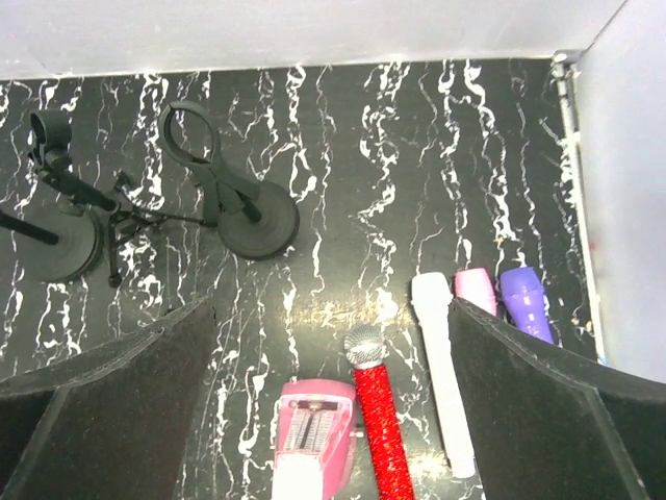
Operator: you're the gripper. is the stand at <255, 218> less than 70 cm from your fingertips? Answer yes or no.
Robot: Yes.
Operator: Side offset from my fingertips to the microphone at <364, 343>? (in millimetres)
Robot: right by 38
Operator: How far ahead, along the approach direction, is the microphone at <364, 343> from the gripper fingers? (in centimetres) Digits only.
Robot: 15.0
